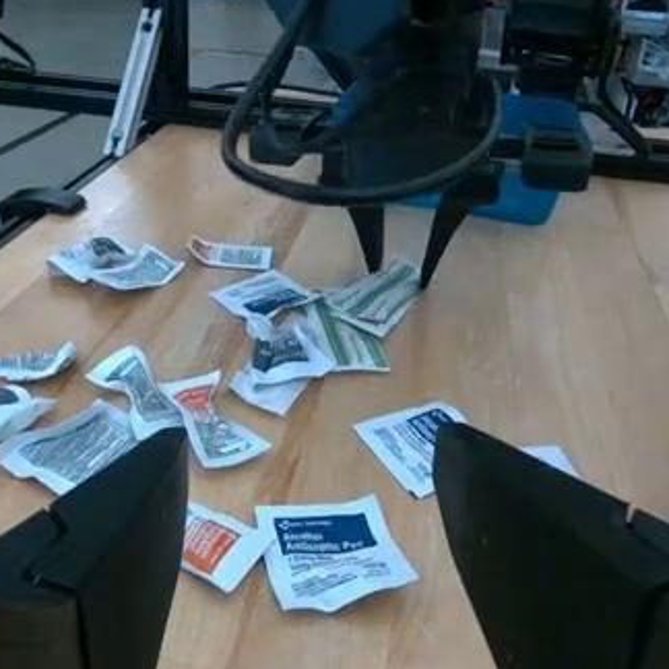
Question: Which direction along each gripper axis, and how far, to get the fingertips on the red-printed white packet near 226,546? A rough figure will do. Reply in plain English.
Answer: 2cm left, 10cm down and 11cm forward in the gripper frame.

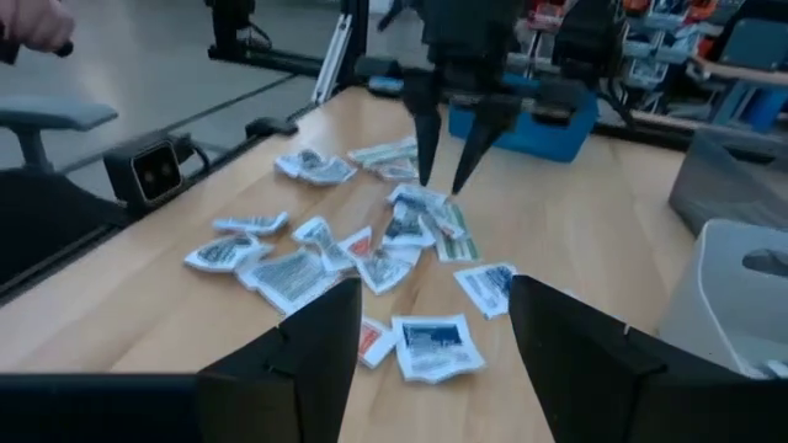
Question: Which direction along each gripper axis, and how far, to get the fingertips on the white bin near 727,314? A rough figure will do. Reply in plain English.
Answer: 22cm right, 10cm down and 14cm forward in the gripper frame.

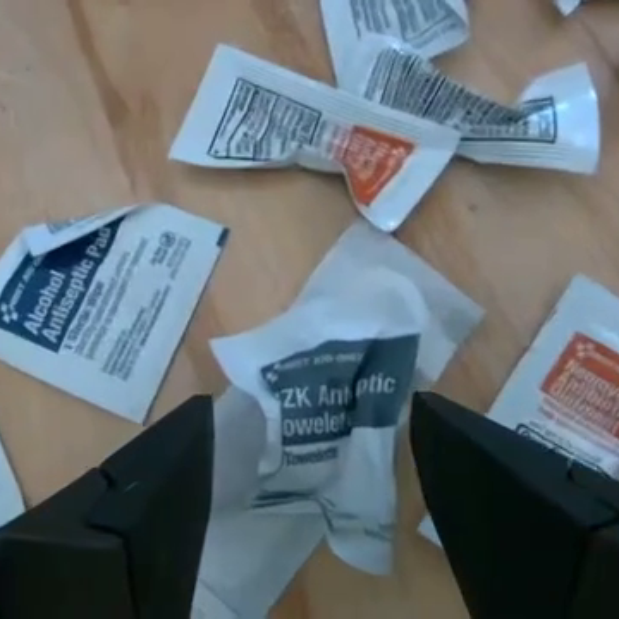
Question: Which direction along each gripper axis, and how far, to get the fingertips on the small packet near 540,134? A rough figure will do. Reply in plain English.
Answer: 5cm right, 5cm up and 3cm forward in the gripper frame.

